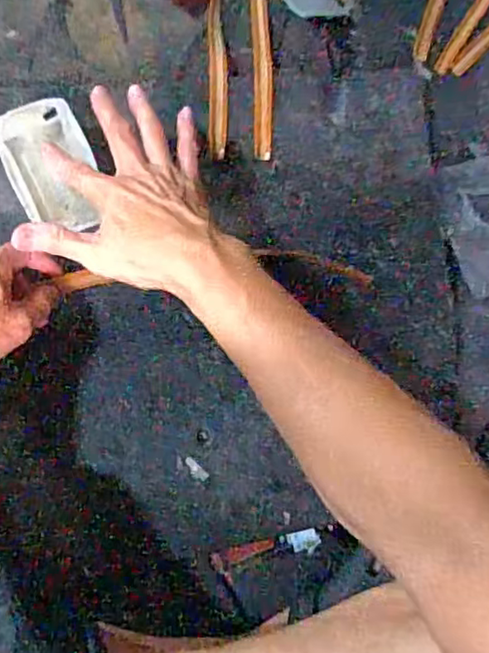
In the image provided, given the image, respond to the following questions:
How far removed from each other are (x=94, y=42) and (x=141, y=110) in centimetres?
14.6

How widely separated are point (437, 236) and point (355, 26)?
0.23m

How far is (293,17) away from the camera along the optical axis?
2.063 ft

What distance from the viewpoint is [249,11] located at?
1.967 feet

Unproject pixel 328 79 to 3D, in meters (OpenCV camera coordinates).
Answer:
(0.077, -0.238, 0.611)

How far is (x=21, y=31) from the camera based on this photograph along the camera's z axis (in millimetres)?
542

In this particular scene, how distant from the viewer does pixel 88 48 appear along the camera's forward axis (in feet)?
1.81

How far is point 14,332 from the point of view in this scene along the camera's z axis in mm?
429

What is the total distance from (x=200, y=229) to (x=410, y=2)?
0.42 meters

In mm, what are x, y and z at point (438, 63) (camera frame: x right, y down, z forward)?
(196, -271, 669)

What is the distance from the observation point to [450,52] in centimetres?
67.1

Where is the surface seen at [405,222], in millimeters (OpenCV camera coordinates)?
(146, -96, 595)

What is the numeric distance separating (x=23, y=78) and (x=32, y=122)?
0.255 feet

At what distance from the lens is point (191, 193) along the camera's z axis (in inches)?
17.27

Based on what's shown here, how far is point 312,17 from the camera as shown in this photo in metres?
0.63

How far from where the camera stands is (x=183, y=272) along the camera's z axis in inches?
15.59
